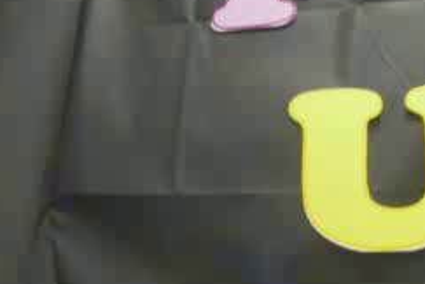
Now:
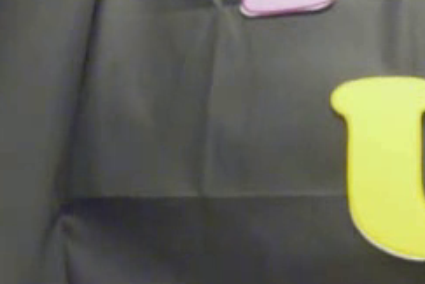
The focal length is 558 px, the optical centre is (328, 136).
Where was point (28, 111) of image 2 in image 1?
[21, 118]
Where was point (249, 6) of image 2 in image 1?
[217, 22]
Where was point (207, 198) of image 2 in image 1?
[180, 196]
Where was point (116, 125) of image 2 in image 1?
[100, 130]
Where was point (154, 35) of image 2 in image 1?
[134, 48]
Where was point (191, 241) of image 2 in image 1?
[165, 233]
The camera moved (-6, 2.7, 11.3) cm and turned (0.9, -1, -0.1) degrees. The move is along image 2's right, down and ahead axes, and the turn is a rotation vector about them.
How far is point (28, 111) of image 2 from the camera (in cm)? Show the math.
Same point in image 1: (21, 118)
Lens distortion: too large to triangulate
Depth by eye ~ 94.9 cm
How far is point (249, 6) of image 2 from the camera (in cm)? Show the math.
Same point in image 1: (217, 22)
Lens distortion: too large to triangulate
Depth by eye ~ 103.2 cm
